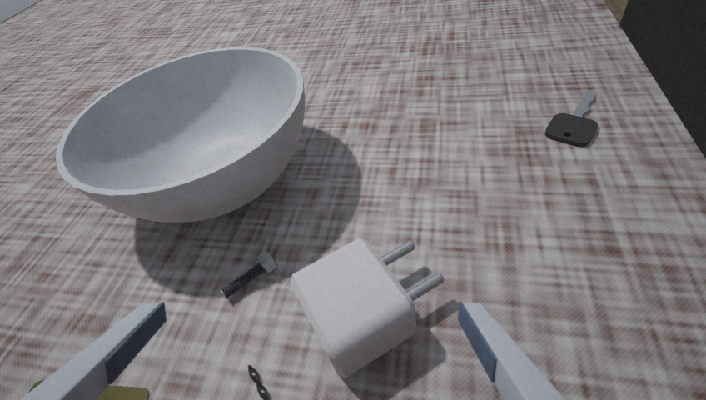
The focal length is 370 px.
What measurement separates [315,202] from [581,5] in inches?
11.26

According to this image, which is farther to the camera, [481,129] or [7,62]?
[7,62]

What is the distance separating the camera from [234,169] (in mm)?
156

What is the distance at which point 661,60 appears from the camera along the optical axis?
86.7 cm

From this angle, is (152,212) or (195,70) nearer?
(152,212)

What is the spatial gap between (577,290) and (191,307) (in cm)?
16.4

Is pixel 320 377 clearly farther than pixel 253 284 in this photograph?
No

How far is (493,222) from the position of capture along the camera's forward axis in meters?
0.176

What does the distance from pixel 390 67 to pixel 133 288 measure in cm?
22.4

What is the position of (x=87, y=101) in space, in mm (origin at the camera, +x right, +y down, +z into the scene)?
(-232, -86, 326)

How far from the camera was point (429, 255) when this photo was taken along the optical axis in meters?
0.169

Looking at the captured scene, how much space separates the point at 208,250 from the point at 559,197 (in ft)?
0.576

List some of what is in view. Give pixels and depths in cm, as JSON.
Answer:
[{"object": "bolt", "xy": [251, 274], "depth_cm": 17.0}, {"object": "key", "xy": [574, 125], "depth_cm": 20.9}, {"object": "bowl", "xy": [188, 135], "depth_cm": 24.3}, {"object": "plug", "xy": [359, 303], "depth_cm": 13.0}]

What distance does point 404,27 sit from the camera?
0.331 metres

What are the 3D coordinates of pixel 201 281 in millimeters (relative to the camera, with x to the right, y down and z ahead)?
(-73, 39, 179)

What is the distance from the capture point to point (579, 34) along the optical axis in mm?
279

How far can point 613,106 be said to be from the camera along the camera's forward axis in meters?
0.219

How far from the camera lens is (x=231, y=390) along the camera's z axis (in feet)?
0.467
